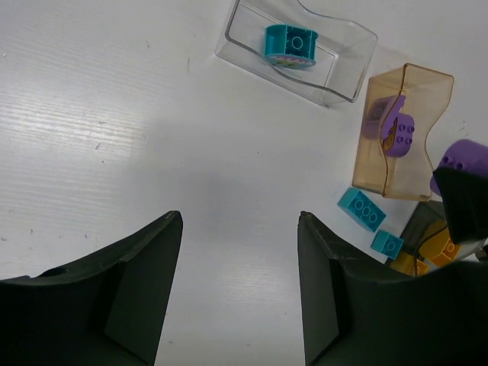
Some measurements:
Input: what's the forward distance to the purple lego at (467, 155) from the fingertips along the tool axis
Give it in centimetres. Return JSON.
Output: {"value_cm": 12.4}
Input: Should the TCP slide left or right to align with the purple lego at (467, 155)? Return JSON.
Output: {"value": "right"}
